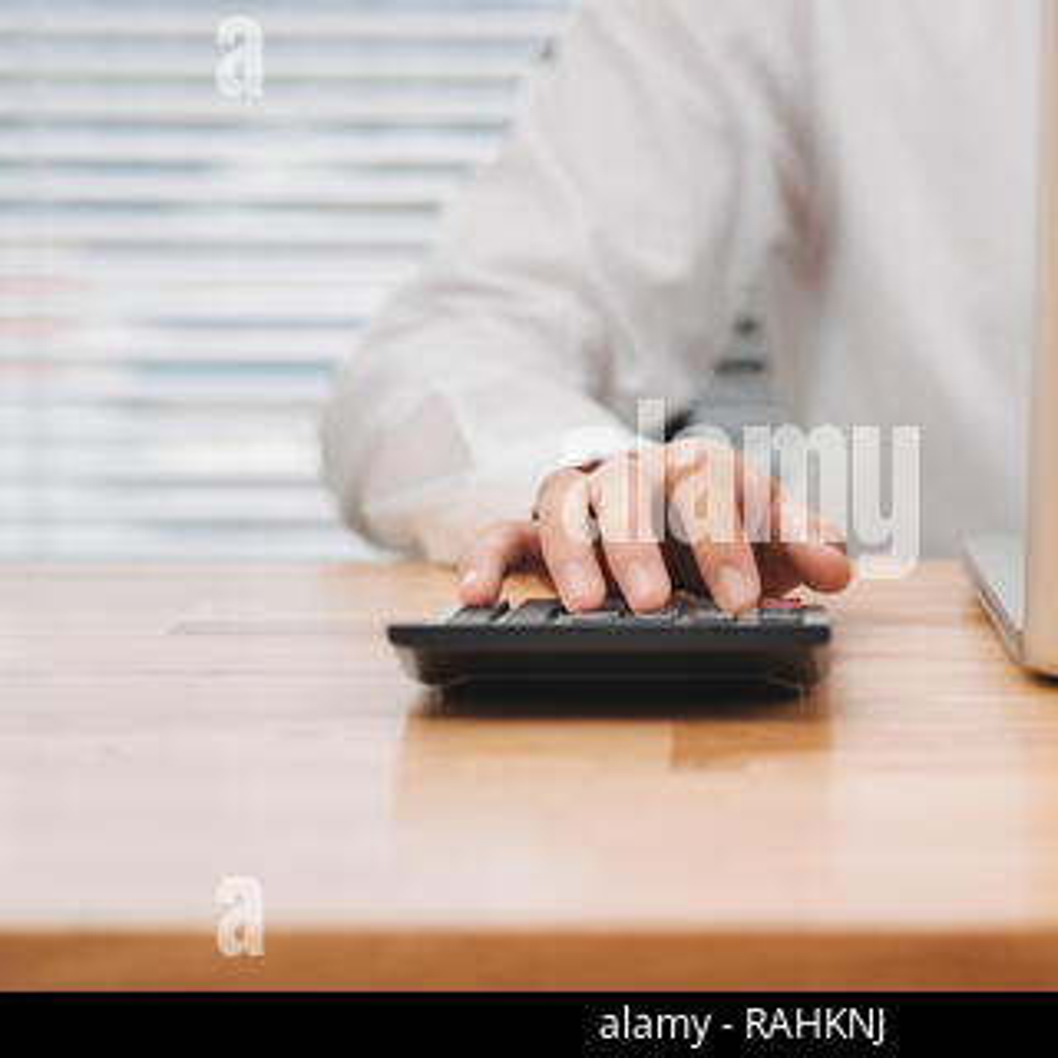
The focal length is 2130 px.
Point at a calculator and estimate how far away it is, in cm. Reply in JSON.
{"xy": [619, 646], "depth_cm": 58.8}
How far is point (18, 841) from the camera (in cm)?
50.2
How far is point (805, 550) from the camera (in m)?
0.706
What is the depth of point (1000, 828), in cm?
51.2
